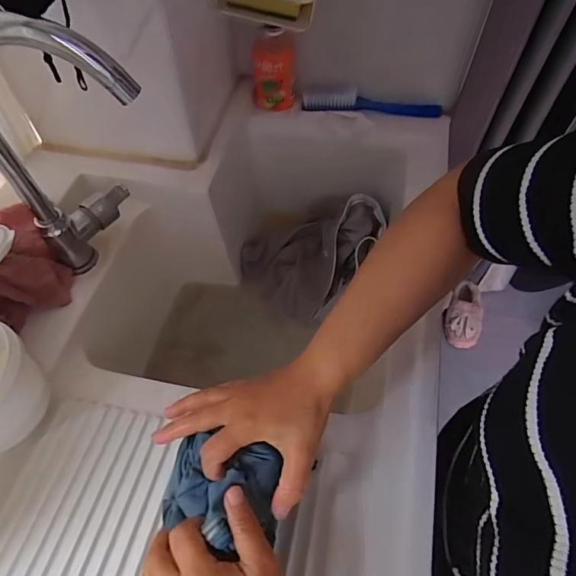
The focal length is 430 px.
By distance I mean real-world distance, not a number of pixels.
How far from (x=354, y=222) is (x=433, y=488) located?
1.420 feet

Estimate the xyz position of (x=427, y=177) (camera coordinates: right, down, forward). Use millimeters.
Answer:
(245, -195, 750)

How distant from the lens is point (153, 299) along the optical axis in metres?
0.697

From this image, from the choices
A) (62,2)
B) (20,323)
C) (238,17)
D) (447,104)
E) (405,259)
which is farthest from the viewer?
(447,104)

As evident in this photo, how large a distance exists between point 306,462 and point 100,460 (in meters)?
0.252

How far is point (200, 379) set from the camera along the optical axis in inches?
26.67

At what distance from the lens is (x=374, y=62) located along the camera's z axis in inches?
26.78

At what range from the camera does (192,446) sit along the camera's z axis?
1.308ft

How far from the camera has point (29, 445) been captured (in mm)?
487

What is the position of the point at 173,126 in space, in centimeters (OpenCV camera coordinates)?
(-17.3, -24.4, 64.4)

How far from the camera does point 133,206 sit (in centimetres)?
64.4

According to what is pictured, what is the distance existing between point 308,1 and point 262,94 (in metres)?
0.184

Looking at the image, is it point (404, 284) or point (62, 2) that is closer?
point (404, 284)

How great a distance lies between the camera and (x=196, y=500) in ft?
1.188

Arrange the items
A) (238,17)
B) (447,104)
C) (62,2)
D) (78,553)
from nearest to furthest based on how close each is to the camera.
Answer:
(78,553) < (62,2) < (238,17) < (447,104)

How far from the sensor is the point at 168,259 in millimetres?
701

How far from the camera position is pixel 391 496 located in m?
0.427

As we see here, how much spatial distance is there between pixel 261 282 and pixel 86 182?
12.48 inches

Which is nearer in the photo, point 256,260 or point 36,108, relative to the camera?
point 36,108

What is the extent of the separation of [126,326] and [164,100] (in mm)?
339

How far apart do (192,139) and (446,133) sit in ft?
1.397

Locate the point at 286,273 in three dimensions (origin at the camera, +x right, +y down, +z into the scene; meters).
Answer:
(-0.003, -0.025, 0.747)

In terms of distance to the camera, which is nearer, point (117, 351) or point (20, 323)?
point (20, 323)
